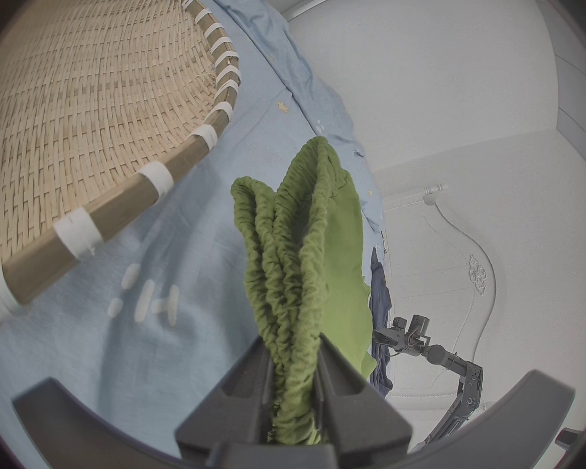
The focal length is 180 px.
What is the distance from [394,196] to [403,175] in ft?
1.144

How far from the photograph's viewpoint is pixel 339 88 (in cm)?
109.9

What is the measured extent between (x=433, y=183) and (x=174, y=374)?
1729 millimetres

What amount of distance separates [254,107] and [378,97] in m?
1.445

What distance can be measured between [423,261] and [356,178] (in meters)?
0.723

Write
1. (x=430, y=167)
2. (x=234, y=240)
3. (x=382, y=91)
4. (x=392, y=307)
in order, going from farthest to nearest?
(x=430, y=167)
(x=382, y=91)
(x=392, y=307)
(x=234, y=240)

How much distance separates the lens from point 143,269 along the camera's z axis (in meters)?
0.086

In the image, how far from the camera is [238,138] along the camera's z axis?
0.614 feet

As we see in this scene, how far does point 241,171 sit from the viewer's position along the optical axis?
0.182 m

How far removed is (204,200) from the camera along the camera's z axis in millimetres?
136

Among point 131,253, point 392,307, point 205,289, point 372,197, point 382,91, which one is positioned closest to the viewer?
point 131,253

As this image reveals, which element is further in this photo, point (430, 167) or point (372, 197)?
point (430, 167)

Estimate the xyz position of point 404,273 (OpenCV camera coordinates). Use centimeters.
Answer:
(68.0, 23.2, 93.9)

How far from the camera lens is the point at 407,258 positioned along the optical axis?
969 millimetres

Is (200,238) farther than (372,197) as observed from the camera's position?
No

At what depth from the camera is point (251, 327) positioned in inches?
5.84

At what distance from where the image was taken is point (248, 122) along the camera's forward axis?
208 mm

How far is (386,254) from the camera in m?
1.078

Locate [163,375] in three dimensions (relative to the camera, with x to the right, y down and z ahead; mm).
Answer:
(-84, 91, 75)

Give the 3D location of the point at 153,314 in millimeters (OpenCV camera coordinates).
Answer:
(-88, 49, 84)

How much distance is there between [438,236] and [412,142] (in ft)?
3.200

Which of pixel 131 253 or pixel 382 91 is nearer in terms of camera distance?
pixel 131 253

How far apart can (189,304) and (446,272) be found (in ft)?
3.830
